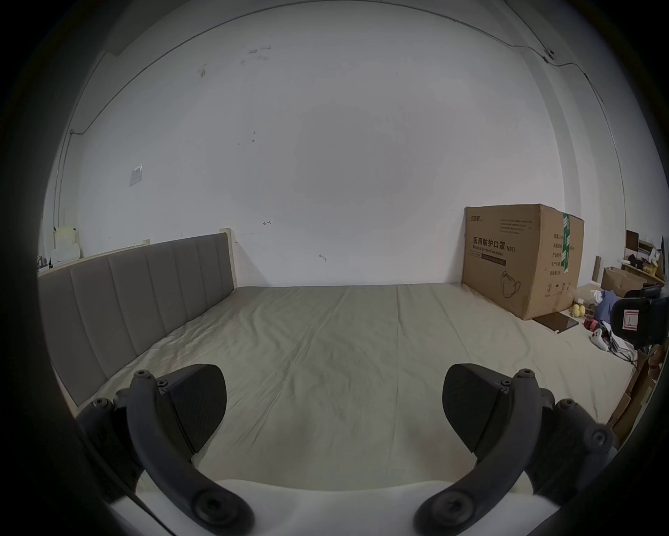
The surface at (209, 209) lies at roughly 1.125m from the camera.
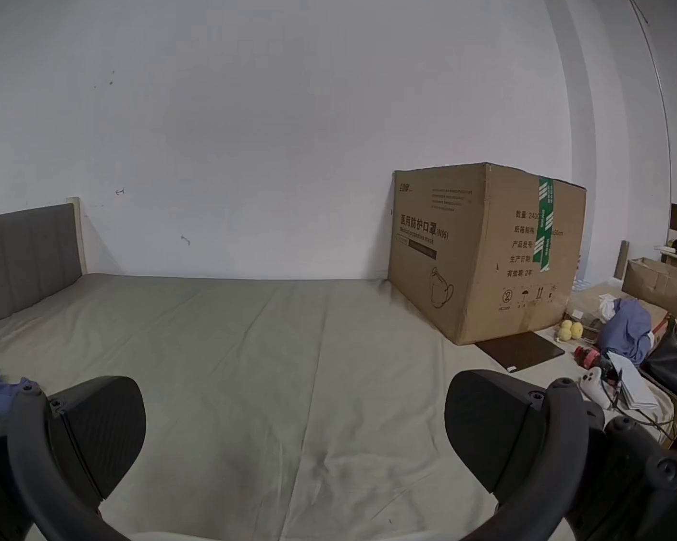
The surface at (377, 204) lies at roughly 1.197m from the camera.
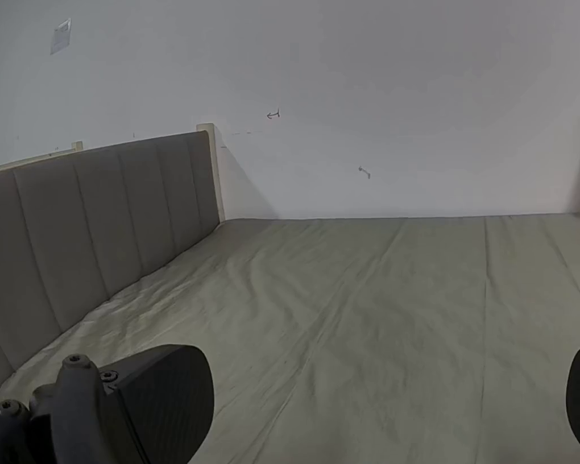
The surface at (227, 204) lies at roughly 1.354m from the camera.
